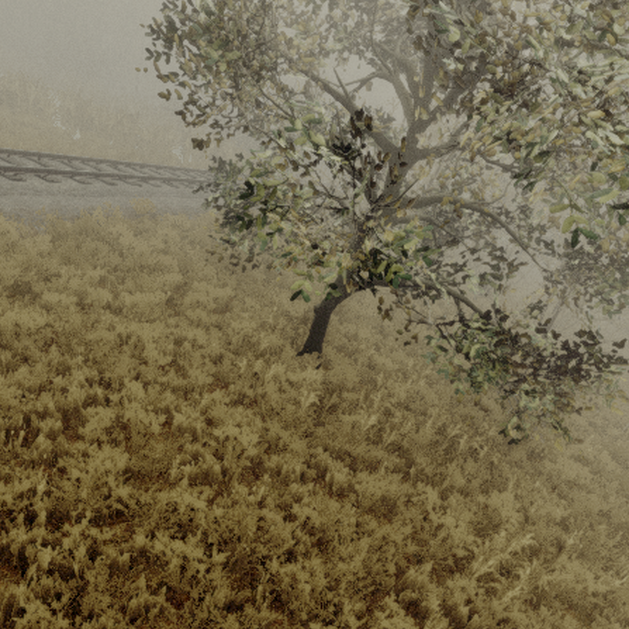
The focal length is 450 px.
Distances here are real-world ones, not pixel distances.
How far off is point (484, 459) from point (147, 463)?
5292 millimetres

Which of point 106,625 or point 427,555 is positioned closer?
point 106,625

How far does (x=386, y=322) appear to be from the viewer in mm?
12211

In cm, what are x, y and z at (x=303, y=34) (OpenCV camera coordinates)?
(-20, -531, 918)

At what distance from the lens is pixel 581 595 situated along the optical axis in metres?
5.50

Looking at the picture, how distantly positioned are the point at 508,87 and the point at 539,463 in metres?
6.95

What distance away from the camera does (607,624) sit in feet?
17.0

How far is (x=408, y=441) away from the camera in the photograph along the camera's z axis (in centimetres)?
715

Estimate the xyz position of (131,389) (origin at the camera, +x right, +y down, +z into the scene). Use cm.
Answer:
(-242, 102, 598)

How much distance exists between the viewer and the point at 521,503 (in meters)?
6.77

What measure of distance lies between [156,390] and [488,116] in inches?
201

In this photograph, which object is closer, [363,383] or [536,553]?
[536,553]

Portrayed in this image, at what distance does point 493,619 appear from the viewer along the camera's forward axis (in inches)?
194

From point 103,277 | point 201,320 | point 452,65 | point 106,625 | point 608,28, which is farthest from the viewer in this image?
point 103,277

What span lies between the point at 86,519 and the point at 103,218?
31.2 ft

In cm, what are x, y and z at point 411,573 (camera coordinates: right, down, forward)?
(110, 295, 483)

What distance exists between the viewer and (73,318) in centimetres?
676

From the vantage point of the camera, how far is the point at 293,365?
335 inches

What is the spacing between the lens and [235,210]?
10557mm

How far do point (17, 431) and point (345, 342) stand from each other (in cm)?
688

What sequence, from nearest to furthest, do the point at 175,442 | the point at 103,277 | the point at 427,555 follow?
the point at 427,555 < the point at 175,442 < the point at 103,277

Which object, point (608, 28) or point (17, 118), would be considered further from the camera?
point (17, 118)

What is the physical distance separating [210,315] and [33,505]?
5.36 metres
